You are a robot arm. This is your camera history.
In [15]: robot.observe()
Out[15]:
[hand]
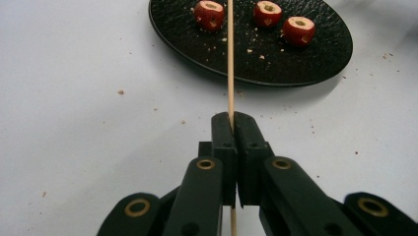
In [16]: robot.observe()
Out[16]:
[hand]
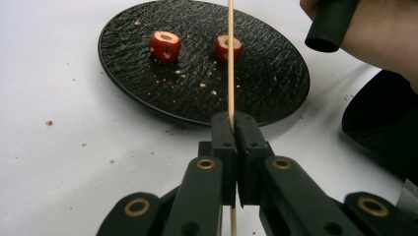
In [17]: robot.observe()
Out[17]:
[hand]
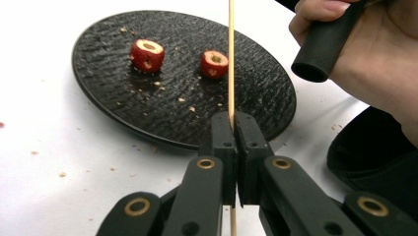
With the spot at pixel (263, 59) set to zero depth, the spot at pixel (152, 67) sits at -6.7 centimetres.
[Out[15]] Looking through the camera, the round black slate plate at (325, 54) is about 20.6 centimetres away.
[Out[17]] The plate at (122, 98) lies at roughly 15.6 centimetres from the camera.
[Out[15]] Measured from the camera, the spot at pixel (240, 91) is 18.6 centimetres away.
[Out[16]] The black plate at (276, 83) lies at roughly 21.2 centimetres from the camera.
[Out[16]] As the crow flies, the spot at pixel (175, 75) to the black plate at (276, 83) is 9.9 centimetres.
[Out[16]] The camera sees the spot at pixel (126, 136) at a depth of 15.8 centimetres.
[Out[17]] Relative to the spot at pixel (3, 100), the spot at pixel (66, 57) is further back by 4.6 centimetres.
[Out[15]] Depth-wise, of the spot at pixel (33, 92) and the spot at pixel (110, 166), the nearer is the spot at pixel (110, 166).
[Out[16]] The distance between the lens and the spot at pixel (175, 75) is 19.6 centimetres.
